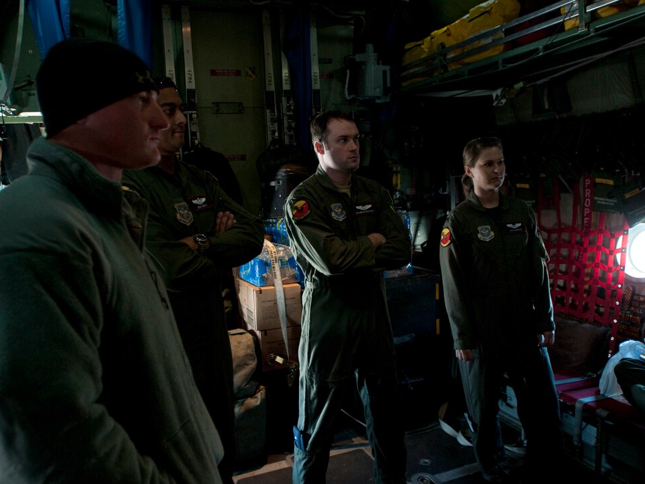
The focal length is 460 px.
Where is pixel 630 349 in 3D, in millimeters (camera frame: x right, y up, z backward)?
(2222, -777, -3302)

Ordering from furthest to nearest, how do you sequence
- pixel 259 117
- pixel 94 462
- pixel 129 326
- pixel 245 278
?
pixel 259 117 → pixel 245 278 → pixel 129 326 → pixel 94 462

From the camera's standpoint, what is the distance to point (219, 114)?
16.4ft

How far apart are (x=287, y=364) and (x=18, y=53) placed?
8.86 ft

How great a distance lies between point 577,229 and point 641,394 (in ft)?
5.65

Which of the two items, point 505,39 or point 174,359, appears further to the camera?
point 505,39

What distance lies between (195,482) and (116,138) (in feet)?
2.49

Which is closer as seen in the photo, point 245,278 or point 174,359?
point 174,359

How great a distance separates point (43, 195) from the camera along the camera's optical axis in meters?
0.83

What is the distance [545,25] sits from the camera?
307 centimetres

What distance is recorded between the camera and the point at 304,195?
2650mm

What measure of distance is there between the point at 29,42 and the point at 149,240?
356cm

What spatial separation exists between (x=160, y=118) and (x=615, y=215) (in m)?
3.92

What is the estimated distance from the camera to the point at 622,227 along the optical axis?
3773 mm

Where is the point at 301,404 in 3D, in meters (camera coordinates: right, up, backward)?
(-0.12, -0.92, -2.61)

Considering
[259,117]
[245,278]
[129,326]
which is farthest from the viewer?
[259,117]

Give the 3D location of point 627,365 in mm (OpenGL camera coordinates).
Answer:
(1981, -803, -2970)

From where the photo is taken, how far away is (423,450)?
351 centimetres

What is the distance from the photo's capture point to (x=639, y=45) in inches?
140

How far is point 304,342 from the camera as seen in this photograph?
265 cm

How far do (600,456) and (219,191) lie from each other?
2.97 m

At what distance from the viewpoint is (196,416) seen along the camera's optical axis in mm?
1090

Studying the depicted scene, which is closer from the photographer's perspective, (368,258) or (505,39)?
(368,258)
